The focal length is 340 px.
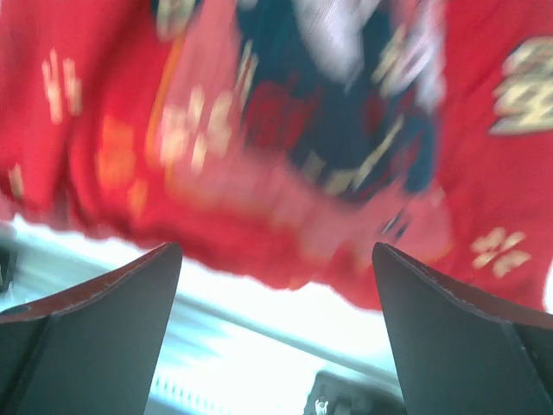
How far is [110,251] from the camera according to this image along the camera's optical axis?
405 millimetres

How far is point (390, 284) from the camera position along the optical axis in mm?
127

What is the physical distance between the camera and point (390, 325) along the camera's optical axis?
0.127m

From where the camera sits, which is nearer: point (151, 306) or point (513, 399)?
point (513, 399)

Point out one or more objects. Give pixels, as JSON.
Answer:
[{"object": "pillowcase", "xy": [302, 130]}]

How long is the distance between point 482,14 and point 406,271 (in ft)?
0.713

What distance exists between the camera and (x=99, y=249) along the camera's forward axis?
1.337ft

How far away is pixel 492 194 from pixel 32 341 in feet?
0.964

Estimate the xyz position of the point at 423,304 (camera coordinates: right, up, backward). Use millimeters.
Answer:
(42, -27, -97)

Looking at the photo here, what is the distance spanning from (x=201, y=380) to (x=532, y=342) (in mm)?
418

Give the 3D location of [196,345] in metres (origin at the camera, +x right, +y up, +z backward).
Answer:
(-0.097, -0.159, -0.402)

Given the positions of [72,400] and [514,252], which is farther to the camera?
[514,252]

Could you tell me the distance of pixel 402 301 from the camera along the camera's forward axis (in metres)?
0.114

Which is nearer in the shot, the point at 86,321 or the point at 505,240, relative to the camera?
the point at 86,321

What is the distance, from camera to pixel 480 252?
10.76 inches

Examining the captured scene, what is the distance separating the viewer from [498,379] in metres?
0.065

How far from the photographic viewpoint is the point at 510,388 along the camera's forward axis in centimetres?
6.3

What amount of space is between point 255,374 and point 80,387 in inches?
13.89
